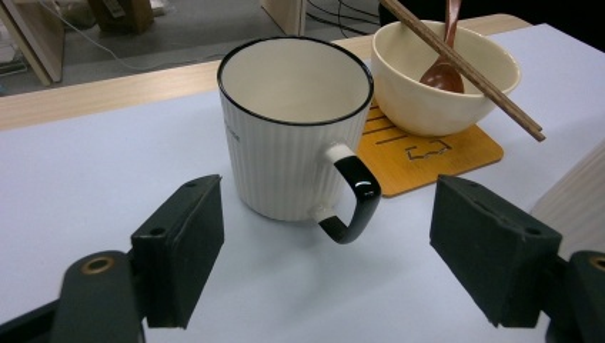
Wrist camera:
To pick up the cream ribbed mug, how wide is it across (centimeters)? Roughly is fine. Leave out the unit. 8
real length of the cream ribbed mug (centimeters)? Roughly is fine. Leave out the unit. 12
What is the depth value of the chopstick (centimeters)? Roughly is fine. Leave out the unit. 28
